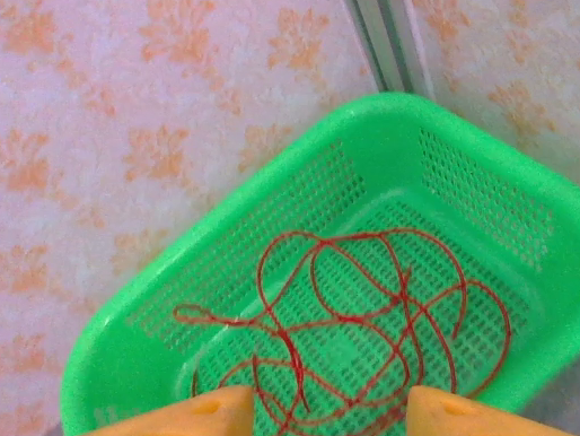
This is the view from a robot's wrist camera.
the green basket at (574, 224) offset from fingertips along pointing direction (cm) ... 17
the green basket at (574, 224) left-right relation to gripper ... right
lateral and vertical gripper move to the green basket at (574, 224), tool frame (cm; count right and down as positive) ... [15, 3]
